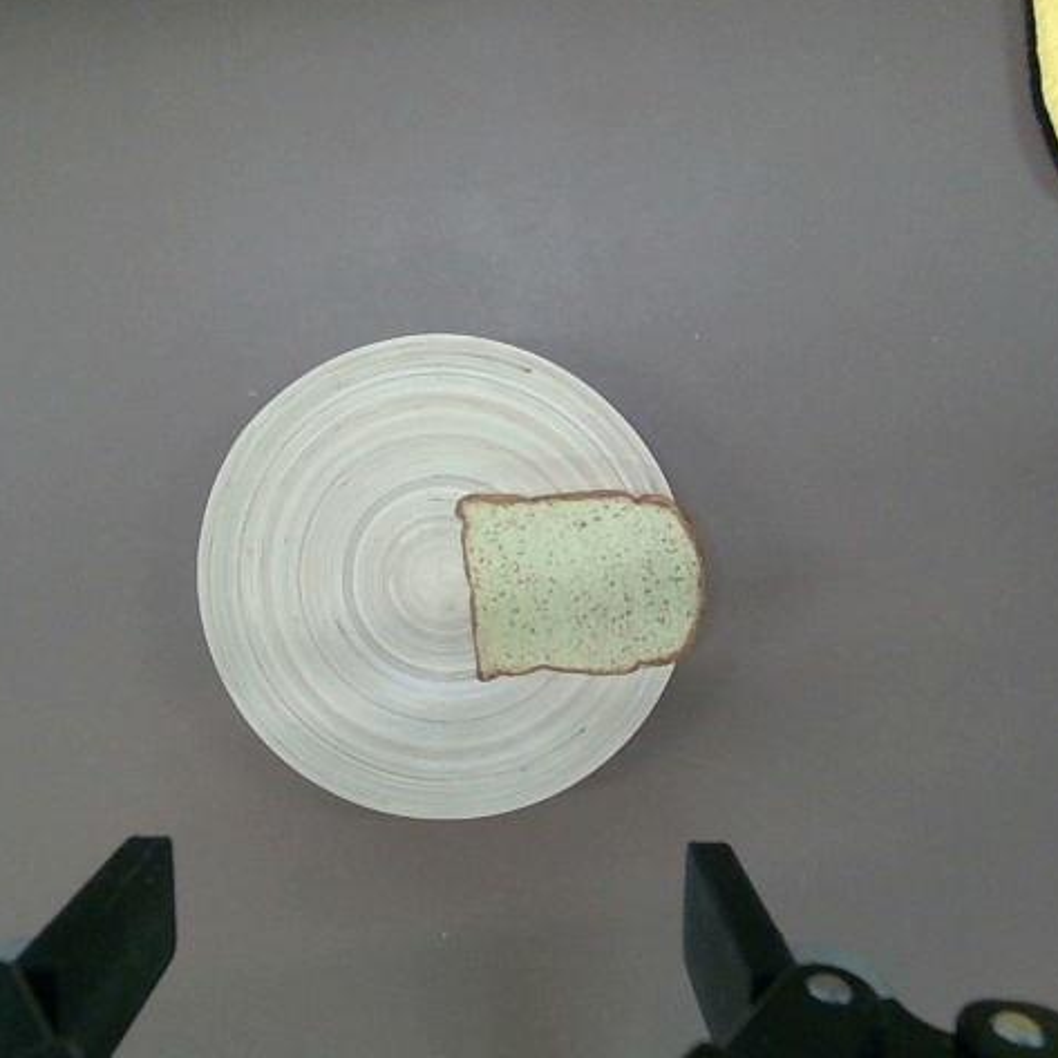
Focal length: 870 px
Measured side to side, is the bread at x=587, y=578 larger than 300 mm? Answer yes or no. no
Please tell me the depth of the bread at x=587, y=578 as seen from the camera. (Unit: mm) 511 mm
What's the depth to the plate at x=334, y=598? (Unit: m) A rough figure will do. 0.55 m
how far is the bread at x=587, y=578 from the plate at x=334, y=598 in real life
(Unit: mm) 162 mm
